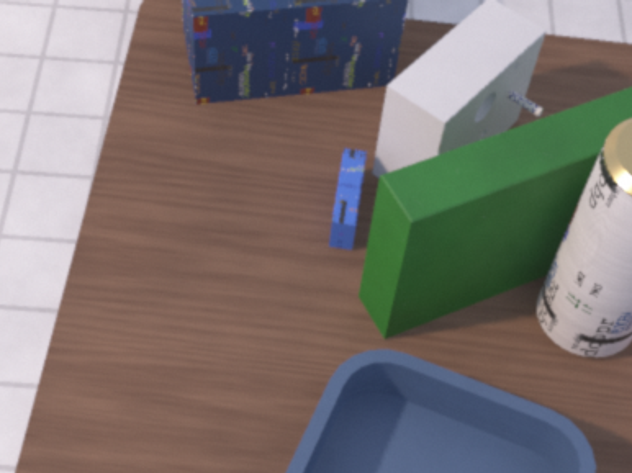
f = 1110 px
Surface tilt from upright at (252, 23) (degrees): 0
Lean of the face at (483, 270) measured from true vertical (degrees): 0
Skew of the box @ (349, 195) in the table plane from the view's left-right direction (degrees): 82
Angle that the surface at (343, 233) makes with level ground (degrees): 90
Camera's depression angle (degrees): 53
